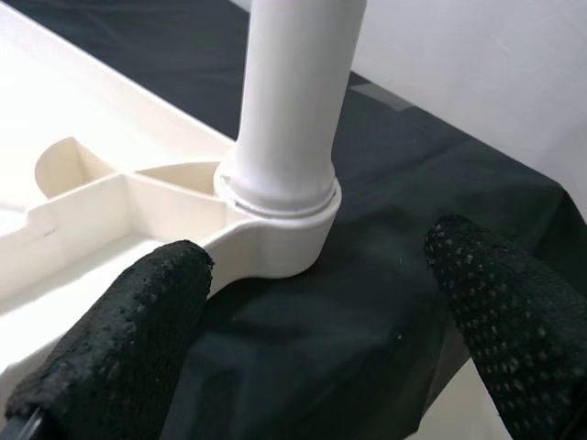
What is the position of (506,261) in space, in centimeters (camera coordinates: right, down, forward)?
(4.3, 0.9, 7.6)

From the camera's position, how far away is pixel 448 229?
0.098 m

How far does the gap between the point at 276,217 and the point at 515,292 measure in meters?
0.079

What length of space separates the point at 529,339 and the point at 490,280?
1.5 cm

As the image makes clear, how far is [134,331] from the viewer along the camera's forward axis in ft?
0.200

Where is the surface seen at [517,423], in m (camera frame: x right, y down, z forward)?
(0.038, 0.035, 0.063)

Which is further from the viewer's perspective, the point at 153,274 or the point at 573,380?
the point at 153,274

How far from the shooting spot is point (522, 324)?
66mm

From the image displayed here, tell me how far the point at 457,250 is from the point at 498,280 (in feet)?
0.039

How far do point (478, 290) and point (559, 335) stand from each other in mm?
19

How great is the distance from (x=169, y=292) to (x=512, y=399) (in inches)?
2.61

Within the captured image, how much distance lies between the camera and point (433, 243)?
9.7 centimetres

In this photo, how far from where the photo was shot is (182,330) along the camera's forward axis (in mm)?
81

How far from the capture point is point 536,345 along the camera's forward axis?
62mm

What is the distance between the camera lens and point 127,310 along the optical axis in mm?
64

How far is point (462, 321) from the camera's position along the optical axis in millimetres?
78

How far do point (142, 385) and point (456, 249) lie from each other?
0.226 ft

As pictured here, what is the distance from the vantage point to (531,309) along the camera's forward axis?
6.5 centimetres

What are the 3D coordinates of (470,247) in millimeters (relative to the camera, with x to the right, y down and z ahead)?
(38, 6, 82)

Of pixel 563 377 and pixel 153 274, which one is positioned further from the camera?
pixel 153 274
